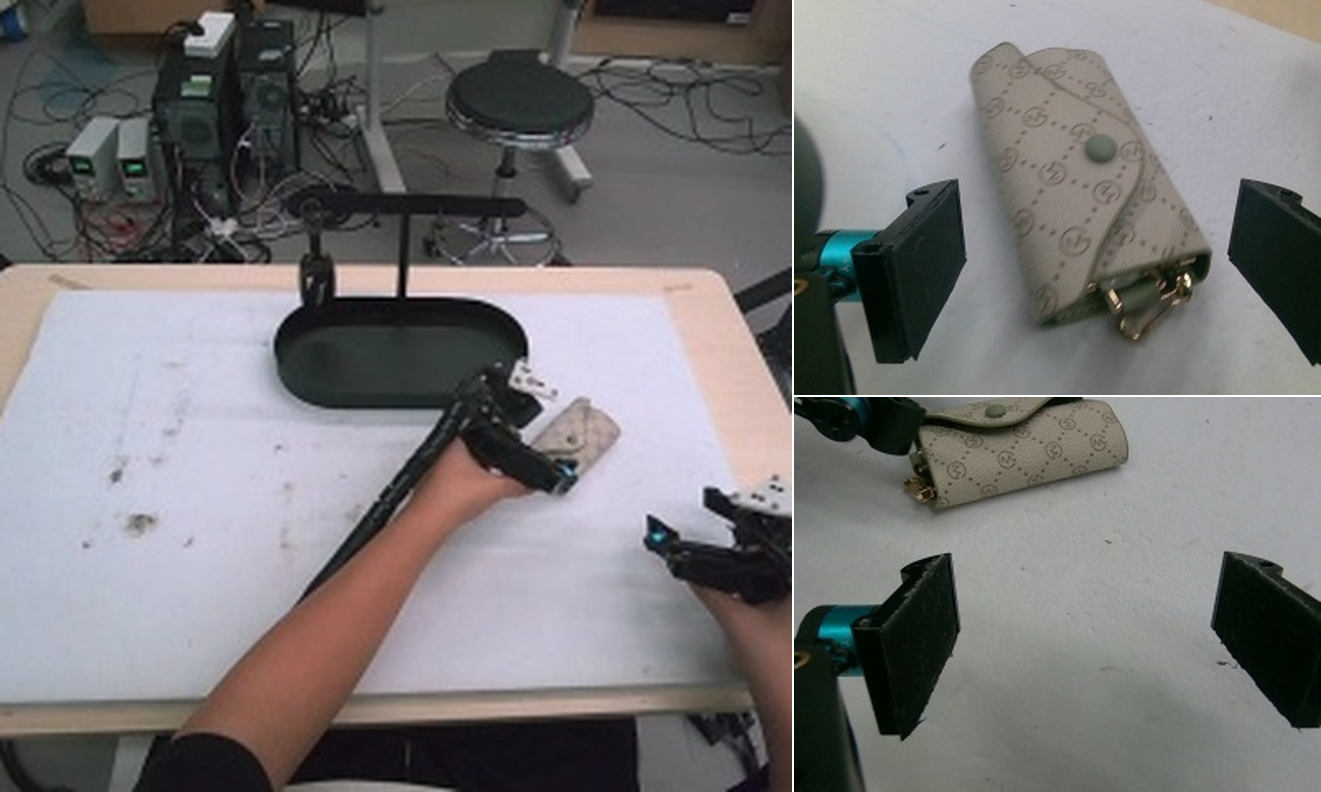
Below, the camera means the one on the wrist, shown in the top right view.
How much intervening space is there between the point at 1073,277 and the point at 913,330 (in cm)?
4.1

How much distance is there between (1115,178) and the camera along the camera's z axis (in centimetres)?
11.0

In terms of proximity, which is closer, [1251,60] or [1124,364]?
[1124,364]

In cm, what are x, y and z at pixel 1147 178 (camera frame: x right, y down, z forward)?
(3.0, -0.6, 11.9)

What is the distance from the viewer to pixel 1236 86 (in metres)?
0.187

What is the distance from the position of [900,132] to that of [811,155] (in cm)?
3.3

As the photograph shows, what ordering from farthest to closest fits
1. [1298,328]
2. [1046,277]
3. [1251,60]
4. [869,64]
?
[1251,60] > [869,64] > [1046,277] > [1298,328]

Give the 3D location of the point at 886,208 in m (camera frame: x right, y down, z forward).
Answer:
(-0.063, 0.004, 0.132)

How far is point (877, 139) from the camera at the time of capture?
0.149 metres

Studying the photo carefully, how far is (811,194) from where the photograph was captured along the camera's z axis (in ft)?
0.407

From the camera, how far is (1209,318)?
12.1cm

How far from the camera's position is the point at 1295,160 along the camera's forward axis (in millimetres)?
162

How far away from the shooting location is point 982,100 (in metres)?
0.138

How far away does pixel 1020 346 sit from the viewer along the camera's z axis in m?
0.111

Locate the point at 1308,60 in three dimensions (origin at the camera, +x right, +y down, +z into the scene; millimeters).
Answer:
(147, -80, 204)

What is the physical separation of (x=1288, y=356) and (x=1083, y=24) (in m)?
0.187

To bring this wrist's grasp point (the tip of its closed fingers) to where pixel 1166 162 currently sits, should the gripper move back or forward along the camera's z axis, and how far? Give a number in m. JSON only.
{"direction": "forward", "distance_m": 0.042}

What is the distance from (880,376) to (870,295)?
0.052 meters

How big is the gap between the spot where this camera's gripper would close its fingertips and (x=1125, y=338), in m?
0.040

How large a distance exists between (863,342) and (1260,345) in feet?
0.411

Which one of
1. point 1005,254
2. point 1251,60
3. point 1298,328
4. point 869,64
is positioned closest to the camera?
point 1298,328

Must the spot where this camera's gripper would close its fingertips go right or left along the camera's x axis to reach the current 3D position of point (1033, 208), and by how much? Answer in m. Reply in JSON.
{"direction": "left", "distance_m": 0.019}

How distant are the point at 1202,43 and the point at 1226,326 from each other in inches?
6.29

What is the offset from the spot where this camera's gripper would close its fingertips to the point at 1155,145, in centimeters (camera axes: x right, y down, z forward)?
(3.2, -3.1, 4.7)

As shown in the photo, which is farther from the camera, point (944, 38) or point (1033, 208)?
point (944, 38)

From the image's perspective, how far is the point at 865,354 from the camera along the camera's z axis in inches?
4.17

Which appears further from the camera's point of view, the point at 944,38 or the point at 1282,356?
the point at 944,38
